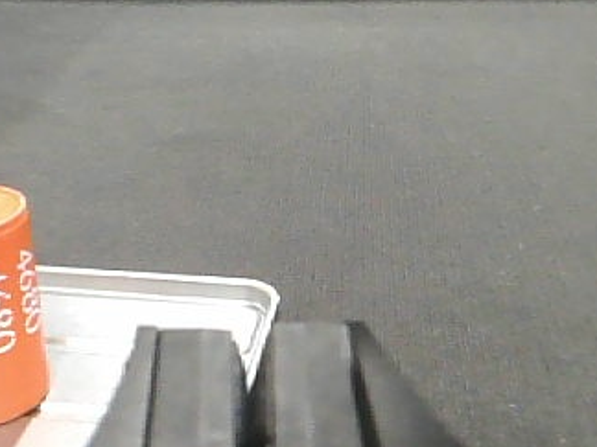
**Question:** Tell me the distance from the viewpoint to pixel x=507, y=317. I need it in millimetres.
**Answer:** 411 millimetres

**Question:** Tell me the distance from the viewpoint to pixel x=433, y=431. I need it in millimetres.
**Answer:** 94 millimetres

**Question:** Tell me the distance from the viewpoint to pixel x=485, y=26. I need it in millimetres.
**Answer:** 852 millimetres

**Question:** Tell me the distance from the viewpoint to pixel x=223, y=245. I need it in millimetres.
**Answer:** 475 millimetres

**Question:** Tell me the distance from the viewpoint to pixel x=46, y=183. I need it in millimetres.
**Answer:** 551 millimetres

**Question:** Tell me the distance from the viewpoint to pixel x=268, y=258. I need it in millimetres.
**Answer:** 462 millimetres

